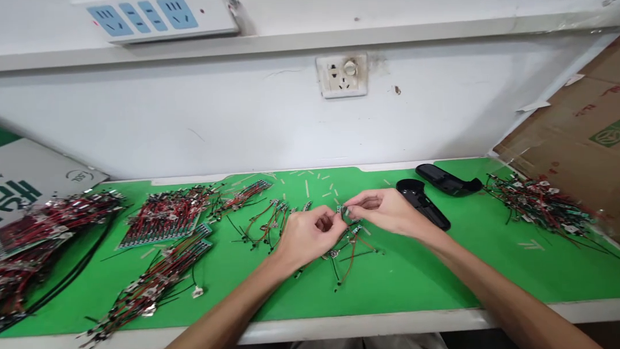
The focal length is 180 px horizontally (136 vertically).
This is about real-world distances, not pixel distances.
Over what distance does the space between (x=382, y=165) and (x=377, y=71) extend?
0.269 m

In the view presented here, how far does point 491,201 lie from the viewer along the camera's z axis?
0.313 metres

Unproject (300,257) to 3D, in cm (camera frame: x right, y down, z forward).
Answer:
(-1.0, 14.9, 25.5)

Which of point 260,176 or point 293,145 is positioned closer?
point 293,145

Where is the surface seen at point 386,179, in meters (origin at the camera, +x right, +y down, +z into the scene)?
(0.186, 0.015, 0.420)

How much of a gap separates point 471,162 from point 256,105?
632mm

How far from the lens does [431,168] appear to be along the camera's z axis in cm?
38.4

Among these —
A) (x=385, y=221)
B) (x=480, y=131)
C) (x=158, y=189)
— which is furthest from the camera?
(x=158, y=189)

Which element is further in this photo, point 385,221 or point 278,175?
point 278,175

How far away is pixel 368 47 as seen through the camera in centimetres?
26.9

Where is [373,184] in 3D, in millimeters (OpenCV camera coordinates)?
(153, 31, 415)

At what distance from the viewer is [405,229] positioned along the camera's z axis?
224mm

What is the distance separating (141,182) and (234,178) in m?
0.260

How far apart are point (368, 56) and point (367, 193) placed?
0.991 feet

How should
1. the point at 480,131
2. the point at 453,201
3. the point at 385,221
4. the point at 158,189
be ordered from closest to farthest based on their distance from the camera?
the point at 385,221
the point at 453,201
the point at 480,131
the point at 158,189

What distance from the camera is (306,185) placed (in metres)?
0.446

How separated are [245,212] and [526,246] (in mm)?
510

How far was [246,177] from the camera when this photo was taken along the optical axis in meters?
0.512

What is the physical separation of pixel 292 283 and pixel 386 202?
0.690 feet

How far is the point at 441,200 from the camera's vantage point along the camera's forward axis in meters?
0.346

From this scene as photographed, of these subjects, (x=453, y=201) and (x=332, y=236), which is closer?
(x=332, y=236)

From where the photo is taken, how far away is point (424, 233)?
0.215 m

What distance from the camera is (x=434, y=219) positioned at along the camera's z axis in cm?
28.7
